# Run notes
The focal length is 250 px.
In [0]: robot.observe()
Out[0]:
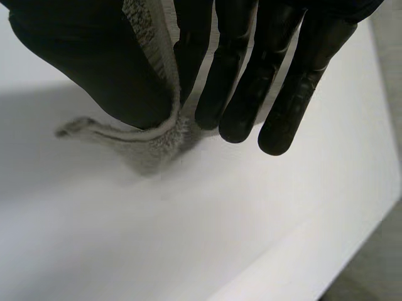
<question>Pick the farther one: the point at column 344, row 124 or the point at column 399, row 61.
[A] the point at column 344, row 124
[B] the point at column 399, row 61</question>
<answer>[B]</answer>
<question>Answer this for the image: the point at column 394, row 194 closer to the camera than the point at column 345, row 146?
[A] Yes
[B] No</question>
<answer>[B]</answer>
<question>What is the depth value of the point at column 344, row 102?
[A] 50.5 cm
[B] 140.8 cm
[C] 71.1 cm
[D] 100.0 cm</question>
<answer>[A]</answer>
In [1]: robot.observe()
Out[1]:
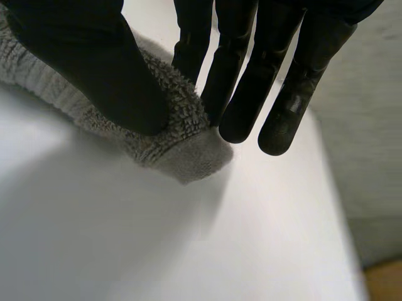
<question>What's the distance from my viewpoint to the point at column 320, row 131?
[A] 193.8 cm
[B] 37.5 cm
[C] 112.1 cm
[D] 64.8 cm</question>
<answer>[D]</answer>
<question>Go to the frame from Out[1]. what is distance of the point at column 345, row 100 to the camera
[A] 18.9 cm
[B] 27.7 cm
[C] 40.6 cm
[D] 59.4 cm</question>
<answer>[D]</answer>
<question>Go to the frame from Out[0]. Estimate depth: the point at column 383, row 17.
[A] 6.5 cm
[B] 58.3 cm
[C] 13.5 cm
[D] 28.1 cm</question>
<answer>[B]</answer>
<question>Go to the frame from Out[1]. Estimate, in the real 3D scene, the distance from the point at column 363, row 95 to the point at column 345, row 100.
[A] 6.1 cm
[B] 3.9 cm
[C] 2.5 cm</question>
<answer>[B]</answer>
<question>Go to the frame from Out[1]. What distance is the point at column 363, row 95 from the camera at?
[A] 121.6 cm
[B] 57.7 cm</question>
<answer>[B]</answer>
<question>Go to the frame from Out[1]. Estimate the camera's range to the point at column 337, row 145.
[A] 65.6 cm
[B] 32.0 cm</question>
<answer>[A]</answer>
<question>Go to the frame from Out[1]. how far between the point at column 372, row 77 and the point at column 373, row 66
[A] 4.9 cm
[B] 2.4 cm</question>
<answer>[B]</answer>
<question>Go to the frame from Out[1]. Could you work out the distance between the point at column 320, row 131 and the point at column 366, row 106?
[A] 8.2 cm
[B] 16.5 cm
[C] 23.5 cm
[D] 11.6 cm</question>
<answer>[D]</answer>
